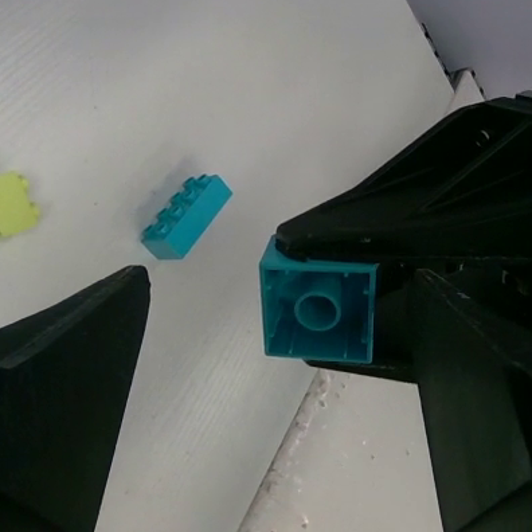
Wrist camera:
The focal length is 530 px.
Question: Does reaching the small yellow-green plastic lego brick near (0, 203) with the camera take a longer move than reaching the long teal plastic lego brick near (317, 301)?
[a] no
[b] yes
Answer: [b]

Question: Scanning upward from the bottom edge of the image, which of the long teal plastic lego brick near (317, 301) or the small yellow-green plastic lego brick near (0, 203) do you hit first?
[a] the long teal plastic lego brick
[b] the small yellow-green plastic lego brick
Answer: [a]

Question: Is it accurate to tell a viewer of this photo that the long teal plastic lego brick near (317, 301) sits on the right side of the small yellow-green plastic lego brick near (0, 203)?
[a] yes
[b] no
Answer: [a]

Question: If a printed copy of the photo were rotated by 180 degrees twice, where would the small yellow-green plastic lego brick near (0, 203) be, right or left?
[a] right
[b] left
Answer: [b]

Question: Tearing strips off a print of this image starting at its bottom, which of the long teal plastic lego brick near (317, 301) or the small yellow-green plastic lego brick near (0, 203) is torn away first?
[a] the long teal plastic lego brick
[b] the small yellow-green plastic lego brick
Answer: [a]

